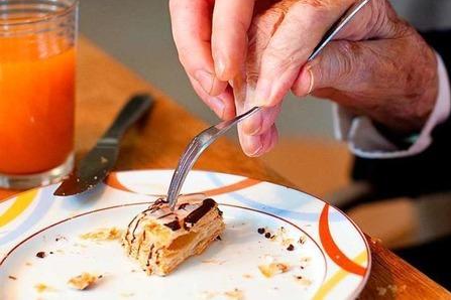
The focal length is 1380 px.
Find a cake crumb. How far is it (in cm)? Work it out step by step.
Location: (103, 235)
Edge pixels: (81, 237), (122, 233)
Span in pixels = √((122 - 81)² + (237 - 233)²) = 41 px
Actual span ≈ 2.3 cm
Distance = focal length · actual span / span in pixels = 1380 · 2.3 / 41 = 77.4 cm
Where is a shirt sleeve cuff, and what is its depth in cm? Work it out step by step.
Location: (380, 144)
Edge pixels: (338, 139), (450, 103)
Span in pixels = √((450 - 338)² + (139 - 103)²) = 118 px
Actual span ≈ 8.2 cm
Distance = focal length · actual span / span in pixels = 1380 · 8.2 / 118 = 95.9 cm
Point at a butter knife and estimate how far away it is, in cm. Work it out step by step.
Location: (105, 149)
Edge pixels: (69, 194), (147, 94)
Span in pixels = √((147 - 69)² + (194 - 94)²) = 127 px
Actual span ≈ 8.2 cm
Distance = focal length · actual span / span in pixels = 1380 · 8.2 / 127 = 89.1 cm
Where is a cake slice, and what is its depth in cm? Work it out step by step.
Location: (173, 233)
Edge pixels: (127, 254), (220, 210)
Span in pixels = √((220 - 127)² + (254 - 210)²) = 103 px
Actual span ≈ 5.6 cm
Distance = focal length · actual span / span in pixels = 1380 · 5.6 / 103 = 75.0 cm
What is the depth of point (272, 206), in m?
0.80
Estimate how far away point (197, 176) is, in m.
0.83
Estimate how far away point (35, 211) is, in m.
0.79
